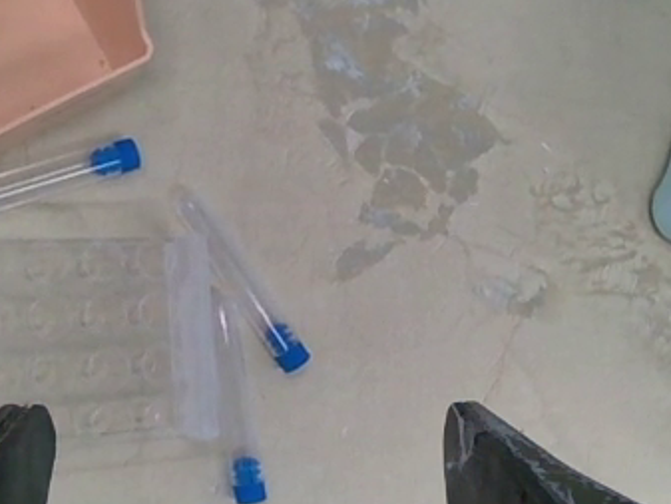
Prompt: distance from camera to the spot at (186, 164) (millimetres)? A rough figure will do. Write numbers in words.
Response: Three hundred forty-eight millimetres.

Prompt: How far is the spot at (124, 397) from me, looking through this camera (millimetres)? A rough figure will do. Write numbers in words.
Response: Three hundred twenty-six millimetres.

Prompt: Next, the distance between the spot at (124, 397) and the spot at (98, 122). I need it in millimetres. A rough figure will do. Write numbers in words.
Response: One hundred eight millimetres.

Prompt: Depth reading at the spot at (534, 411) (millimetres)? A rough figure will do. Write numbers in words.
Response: Four hundred twenty-one millimetres.

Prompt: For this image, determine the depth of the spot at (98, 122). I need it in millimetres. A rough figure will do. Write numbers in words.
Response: Three hundred thirty-three millimetres.

